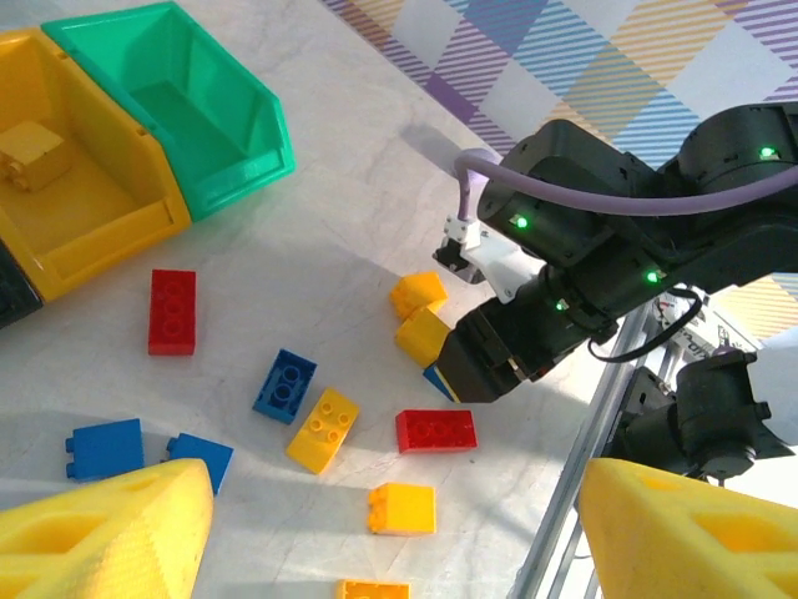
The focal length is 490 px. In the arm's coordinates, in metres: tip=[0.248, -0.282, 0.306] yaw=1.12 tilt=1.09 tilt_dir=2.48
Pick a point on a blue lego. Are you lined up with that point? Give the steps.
Blue lego: at (106, 449)
Going straight down, the gripper lands at: (226, 587)
Offset right in the image ≈ -0.089 m
Offset up in the image ≈ 0.074 m
Image right, in the arm's axes = (cos(yaw), sin(yaw)) = (cos(1.12), sin(1.12)) = (0.436, 0.900)
Image up, in the arm's axes = (-sin(yaw), cos(yaw)) = (-0.900, 0.436)
Move = offset right × image right + offset up × image up = -0.089 × (0.436, 0.900) + 0.074 × (-0.900, 0.436) = (-0.105, -0.048) m
Target = tip + move = (0.248, -0.282) + (-0.105, -0.048) = (0.143, -0.330) m
Distance to move = √((-0.105)² + (-0.048)²) = 0.115 m
Lined up (within 0.02 m)? 0.115 ≥ 0.02, so no
